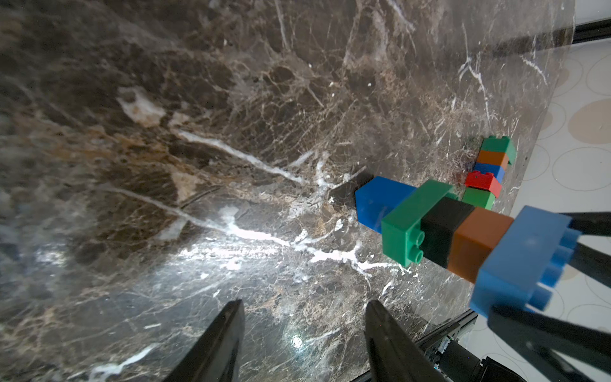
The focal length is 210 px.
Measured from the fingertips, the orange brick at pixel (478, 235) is 11 cm away.
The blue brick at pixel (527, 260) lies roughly 11 cm from the fingertips.
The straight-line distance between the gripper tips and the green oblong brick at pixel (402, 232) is 8 cm.
